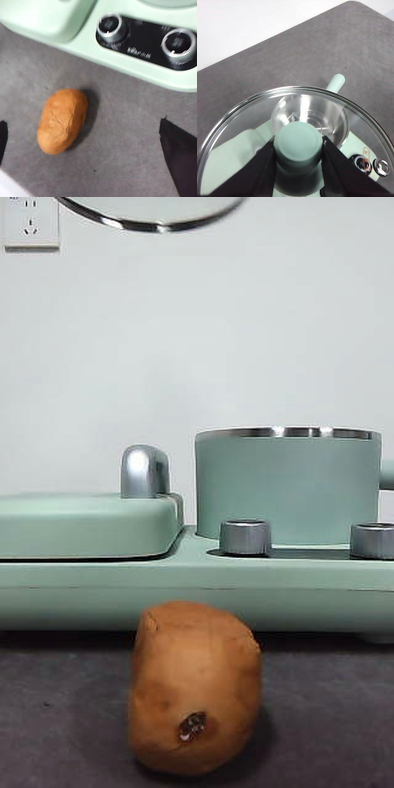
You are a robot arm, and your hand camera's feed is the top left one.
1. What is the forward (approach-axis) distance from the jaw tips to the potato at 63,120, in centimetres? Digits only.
16.6
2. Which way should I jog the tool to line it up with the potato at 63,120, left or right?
left
